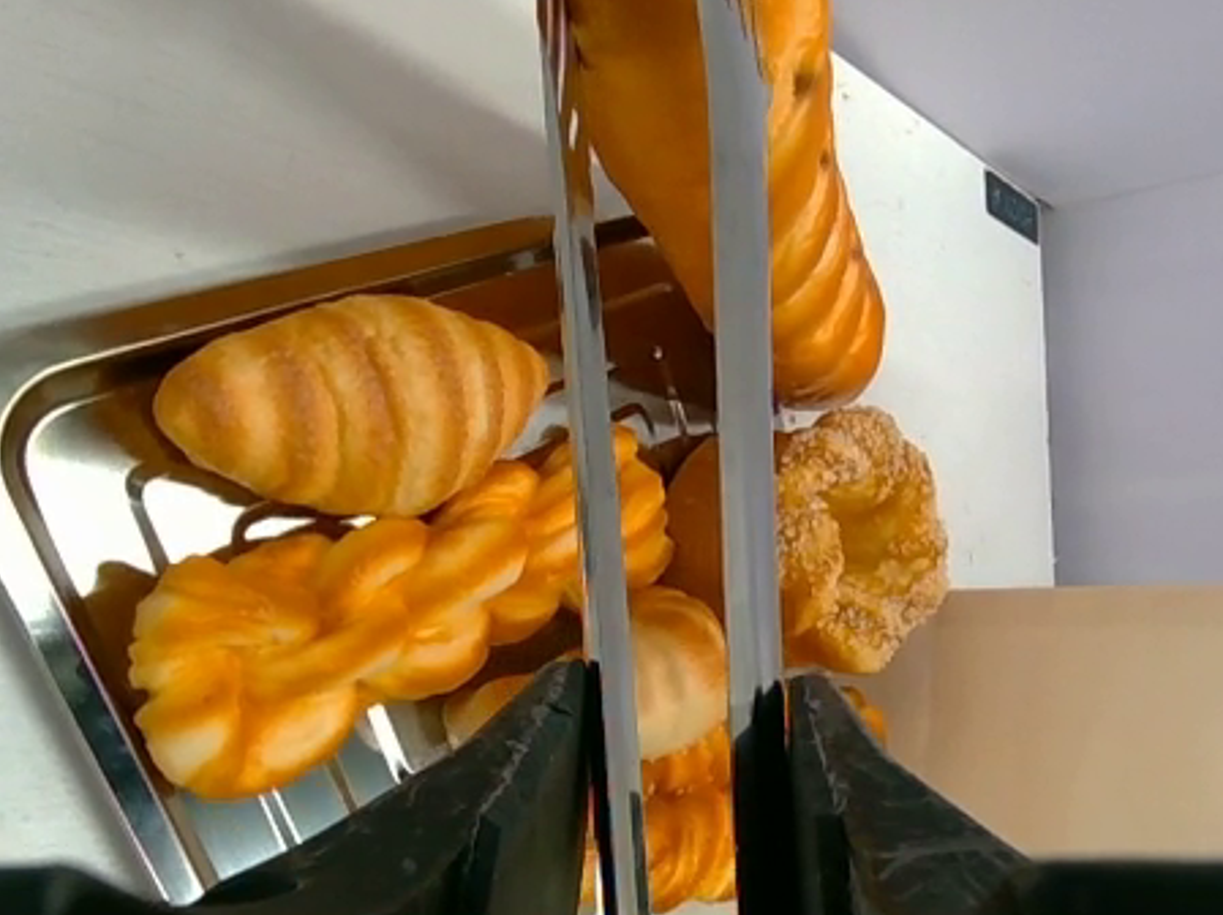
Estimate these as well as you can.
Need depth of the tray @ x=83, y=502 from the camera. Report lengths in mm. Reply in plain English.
The camera is separated from the tray @ x=83, y=502 by 281 millimetres.

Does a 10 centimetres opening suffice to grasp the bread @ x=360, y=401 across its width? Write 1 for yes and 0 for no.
1

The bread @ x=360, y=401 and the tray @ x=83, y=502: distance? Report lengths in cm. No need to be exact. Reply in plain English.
The distance separating the bread @ x=360, y=401 and the tray @ x=83, y=502 is roughly 8 centimetres.

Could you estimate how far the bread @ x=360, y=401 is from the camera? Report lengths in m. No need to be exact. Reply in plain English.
In this image, the depth of the bread @ x=360, y=401 is roughly 0.30 metres.

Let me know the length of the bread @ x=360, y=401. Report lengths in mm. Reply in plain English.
The longest visible dimension of the bread @ x=360, y=401 is 119 millimetres.

